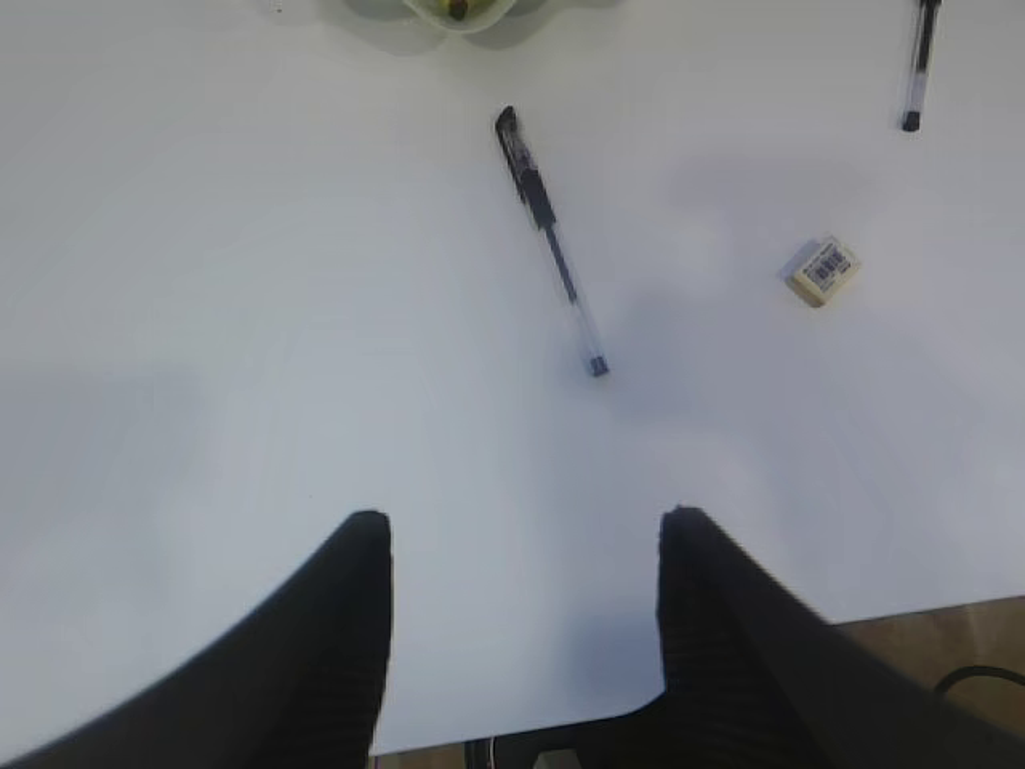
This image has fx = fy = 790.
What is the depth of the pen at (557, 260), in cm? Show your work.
True size ≈ 15.0 cm
Endpoints: (502, 112), (601, 375)
Size in the image = √((601 − 502)² + (375 − 112)²) = 281 px
Depth = focal length × true size ÷ size in the image = 790 × 15.0 ÷ 281 = 42.2 cm
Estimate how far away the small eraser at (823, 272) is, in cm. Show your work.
True size ≈ 3.6 cm
Endpoints: (801, 297), (847, 247)
Size in the image = √((847 − 801)² + (297 − 247)²) = 68 px
Depth = focal length × true size ÷ size in the image = 790 × 3.6 ÷ 68 = 41.8 cm
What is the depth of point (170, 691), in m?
0.07
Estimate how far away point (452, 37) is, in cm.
43.4
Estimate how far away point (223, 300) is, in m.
0.39
